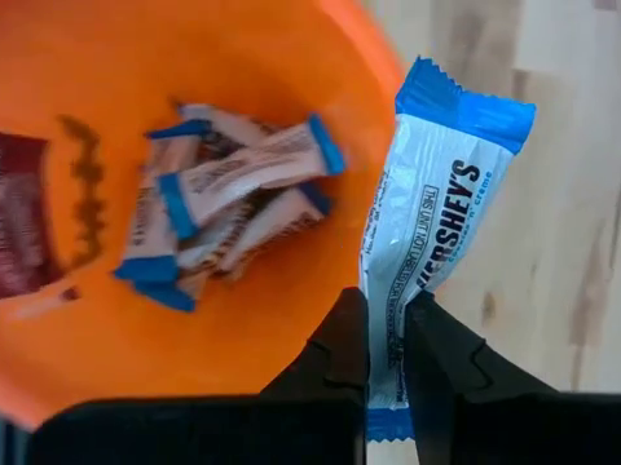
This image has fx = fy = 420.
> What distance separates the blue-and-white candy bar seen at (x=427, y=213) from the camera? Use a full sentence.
The distance between the lens and the blue-and-white candy bar seen at (x=427, y=213) is 9.4 cm.
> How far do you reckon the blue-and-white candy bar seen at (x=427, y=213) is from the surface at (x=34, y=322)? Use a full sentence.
The distance separating the blue-and-white candy bar seen at (x=427, y=213) and the surface at (x=34, y=322) is roughly 14.9 cm.
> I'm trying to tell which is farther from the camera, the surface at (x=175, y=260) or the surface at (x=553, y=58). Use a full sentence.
Seen from the camera, of the surface at (x=175, y=260) and the surface at (x=553, y=58) the further one is the surface at (x=553, y=58).
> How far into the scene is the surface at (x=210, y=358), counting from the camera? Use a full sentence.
The surface at (x=210, y=358) is at a depth of 18.4 cm.
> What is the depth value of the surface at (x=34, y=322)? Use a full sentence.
The distance between the lens and the surface at (x=34, y=322) is 16.1 cm.
